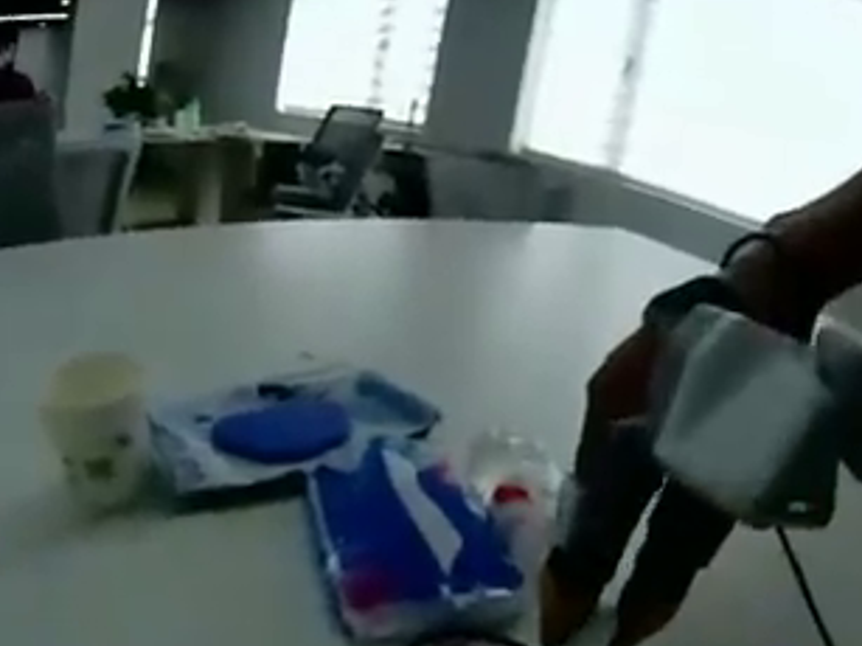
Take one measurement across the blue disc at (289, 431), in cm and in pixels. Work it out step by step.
Physical span ≈ 10.3 cm
Edges: (211, 431), (349, 431)
Span in pixels = 349 − 211 = 138 px
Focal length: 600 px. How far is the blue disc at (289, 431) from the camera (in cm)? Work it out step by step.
Distance from the camera = focal length × physical span ÷ span in pixels = 600 × 10.3 ÷ 138 = 44.8 cm
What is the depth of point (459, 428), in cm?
49.7
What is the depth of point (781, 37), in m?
1.79
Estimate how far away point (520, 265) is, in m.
1.02
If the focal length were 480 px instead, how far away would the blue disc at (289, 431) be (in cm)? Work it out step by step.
Distance from the camera = focal length × physical span ÷ span in pixels = 480 × 10.3 ÷ 138 = 35.8 cm
